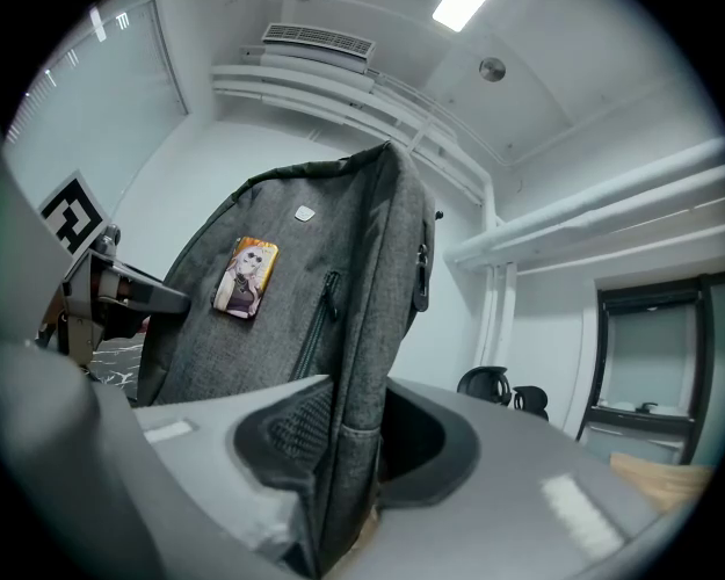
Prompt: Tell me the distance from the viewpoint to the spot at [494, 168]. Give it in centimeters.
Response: Estimated at 139.3 cm.

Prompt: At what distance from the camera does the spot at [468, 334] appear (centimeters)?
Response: That's 164.1 cm.

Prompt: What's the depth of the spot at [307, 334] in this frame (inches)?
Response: Looks like 5.1 in.

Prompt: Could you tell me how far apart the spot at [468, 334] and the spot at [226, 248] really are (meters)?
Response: I get 2.004 m.

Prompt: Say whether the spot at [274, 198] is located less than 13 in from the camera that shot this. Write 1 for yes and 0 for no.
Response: 1

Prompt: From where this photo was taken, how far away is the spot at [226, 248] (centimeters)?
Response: 16.4 cm.

